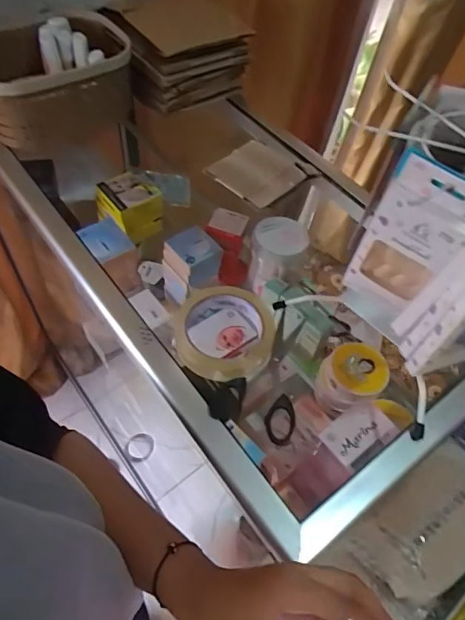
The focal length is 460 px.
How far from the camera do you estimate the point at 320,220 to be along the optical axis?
174.1 cm

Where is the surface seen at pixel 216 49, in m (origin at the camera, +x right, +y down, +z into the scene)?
(-0.022, -0.363, 0.647)

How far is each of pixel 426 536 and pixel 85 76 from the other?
647 mm

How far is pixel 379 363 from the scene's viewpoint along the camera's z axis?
63.8 centimetres

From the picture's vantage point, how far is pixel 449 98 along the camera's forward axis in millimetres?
363

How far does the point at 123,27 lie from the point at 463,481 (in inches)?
28.10

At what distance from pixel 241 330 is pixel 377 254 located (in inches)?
14.75

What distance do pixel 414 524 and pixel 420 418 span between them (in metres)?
0.12

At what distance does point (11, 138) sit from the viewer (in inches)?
24.23

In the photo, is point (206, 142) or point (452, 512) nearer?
point (452, 512)

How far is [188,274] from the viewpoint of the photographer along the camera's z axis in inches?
26.55

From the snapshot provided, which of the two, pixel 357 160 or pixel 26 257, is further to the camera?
pixel 357 160

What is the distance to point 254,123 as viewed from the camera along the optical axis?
0.71 m

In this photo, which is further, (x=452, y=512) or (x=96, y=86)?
(x=96, y=86)

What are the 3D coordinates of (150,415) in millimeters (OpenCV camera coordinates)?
(-256, 330, 1452)

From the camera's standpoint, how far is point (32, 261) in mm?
1176

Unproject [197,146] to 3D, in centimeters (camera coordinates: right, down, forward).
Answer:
(-6.8, -31.8, 90.3)

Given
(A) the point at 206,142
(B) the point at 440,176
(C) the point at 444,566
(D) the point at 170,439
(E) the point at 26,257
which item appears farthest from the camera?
(D) the point at 170,439

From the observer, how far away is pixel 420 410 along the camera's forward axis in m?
0.43

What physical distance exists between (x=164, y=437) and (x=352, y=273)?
3.815 ft

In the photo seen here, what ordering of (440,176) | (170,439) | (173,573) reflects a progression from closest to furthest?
(440,176), (173,573), (170,439)

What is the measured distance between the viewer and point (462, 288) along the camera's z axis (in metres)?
0.31

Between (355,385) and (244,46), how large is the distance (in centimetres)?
50.3
